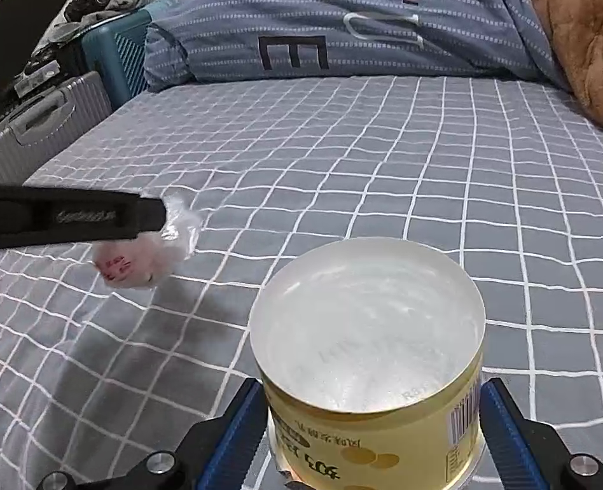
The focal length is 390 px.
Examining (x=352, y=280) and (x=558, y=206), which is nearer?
(x=352, y=280)

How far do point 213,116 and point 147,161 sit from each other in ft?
0.597

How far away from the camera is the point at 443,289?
3.93 inches

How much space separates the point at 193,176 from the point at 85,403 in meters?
0.320

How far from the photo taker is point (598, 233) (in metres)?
0.283

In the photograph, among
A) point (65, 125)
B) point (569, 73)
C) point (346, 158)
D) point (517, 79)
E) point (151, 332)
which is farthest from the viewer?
point (65, 125)

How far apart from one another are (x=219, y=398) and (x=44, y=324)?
22.4 cm

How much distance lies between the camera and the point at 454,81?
0.677 metres

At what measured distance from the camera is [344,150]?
0.480 meters

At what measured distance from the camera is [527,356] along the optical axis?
210 millimetres

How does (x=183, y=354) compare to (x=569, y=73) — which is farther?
(x=569, y=73)

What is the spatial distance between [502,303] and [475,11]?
646mm

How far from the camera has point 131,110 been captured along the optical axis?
34.75 inches

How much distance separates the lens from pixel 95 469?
0.650 feet

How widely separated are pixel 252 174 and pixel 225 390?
28.5 cm

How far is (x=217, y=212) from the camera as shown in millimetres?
407

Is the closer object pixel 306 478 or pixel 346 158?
pixel 306 478

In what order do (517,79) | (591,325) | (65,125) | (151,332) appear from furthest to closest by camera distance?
(65,125) → (517,79) → (151,332) → (591,325)

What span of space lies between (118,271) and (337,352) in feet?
0.534

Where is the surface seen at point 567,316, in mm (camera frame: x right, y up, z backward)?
(184, -47, -225)

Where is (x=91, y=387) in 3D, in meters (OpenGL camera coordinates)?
(-0.161, -0.098, -0.249)

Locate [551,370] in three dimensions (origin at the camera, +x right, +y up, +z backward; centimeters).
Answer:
(15.4, -7.7, -19.8)

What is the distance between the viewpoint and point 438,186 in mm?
381
